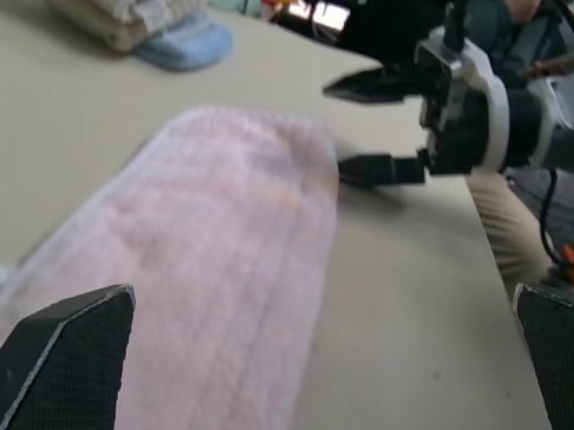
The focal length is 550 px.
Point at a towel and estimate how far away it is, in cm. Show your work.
Location: (200, 42)
Opposite edges: (175, 28), (197, 68)
Span in the image = sqrt((197 - 175)^2 + (68 - 28)^2) = 46 px
Real span: about 4.1 cm
Depth = focal length * real span / span in the image = 550 * 4.1 / 46 = 49.0 cm
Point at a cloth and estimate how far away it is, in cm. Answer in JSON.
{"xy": [215, 222], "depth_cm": 29.0}
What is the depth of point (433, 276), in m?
0.329
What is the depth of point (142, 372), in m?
0.190
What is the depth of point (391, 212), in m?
0.382
